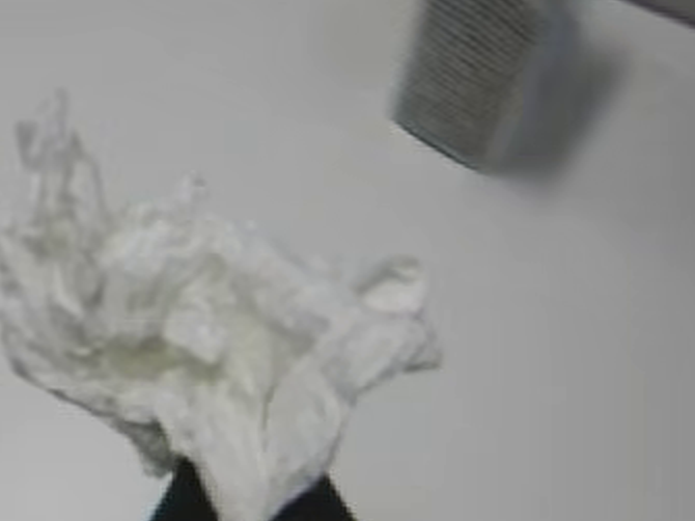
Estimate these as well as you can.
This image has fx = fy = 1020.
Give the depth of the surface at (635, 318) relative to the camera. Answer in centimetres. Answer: 32.0cm
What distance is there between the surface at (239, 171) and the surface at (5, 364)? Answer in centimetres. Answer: 9.4cm
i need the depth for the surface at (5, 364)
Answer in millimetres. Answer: 287mm
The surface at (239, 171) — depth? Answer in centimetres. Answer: 32.4cm
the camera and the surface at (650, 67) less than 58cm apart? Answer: Yes
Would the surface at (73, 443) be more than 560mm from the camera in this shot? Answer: No
